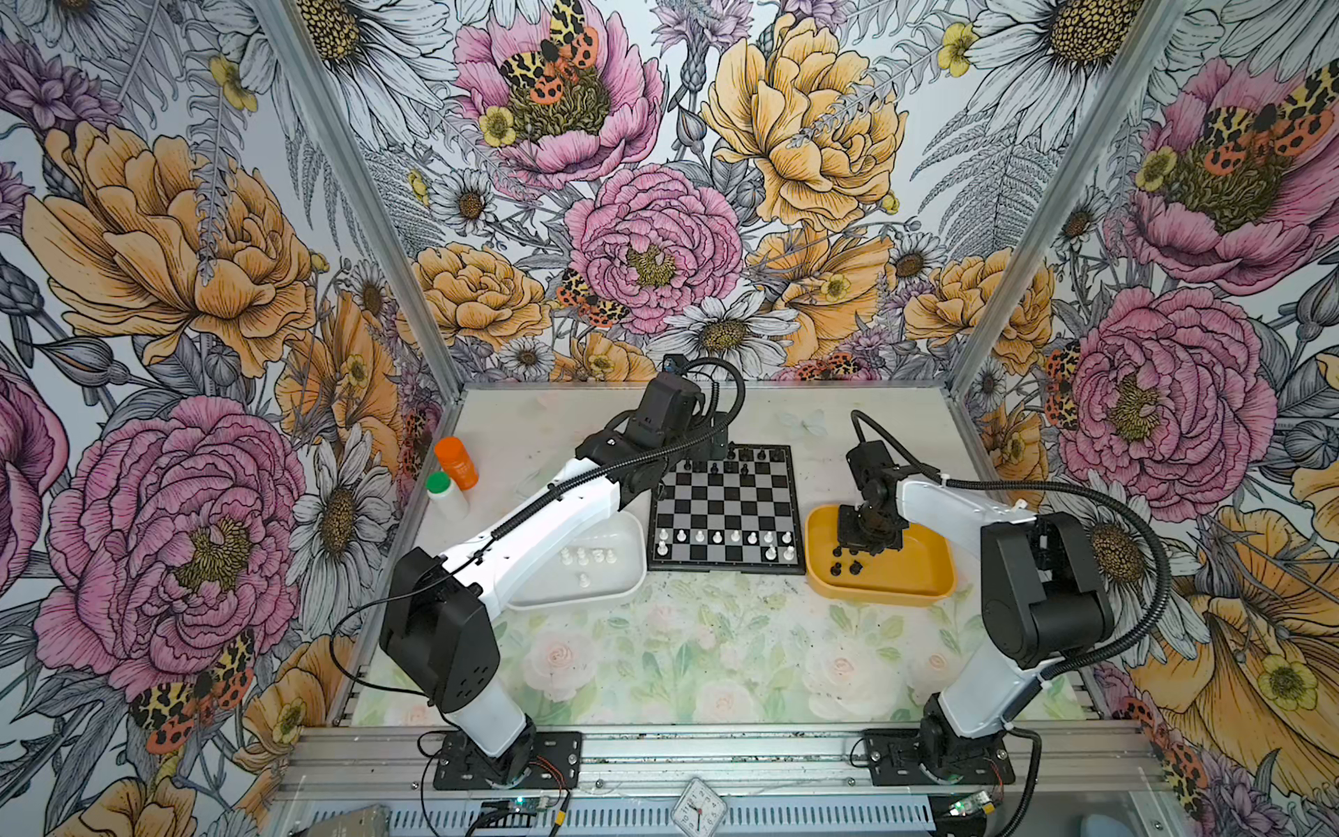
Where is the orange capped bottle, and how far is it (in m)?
(452, 453), 0.993 m
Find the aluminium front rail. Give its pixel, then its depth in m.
(1129, 759), 0.771 m
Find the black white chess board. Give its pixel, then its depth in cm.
(737, 513), 100.3 cm
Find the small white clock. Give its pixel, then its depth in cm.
(698, 803), 70.0 cm
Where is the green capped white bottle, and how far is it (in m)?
(450, 500), 0.951 m
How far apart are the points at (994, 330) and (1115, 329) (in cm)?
31.9
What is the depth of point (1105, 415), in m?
0.852
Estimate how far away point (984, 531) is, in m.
0.519
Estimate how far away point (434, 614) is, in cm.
48.3
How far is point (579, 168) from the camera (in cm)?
91.6
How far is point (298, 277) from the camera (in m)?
0.779
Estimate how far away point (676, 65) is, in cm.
80.2
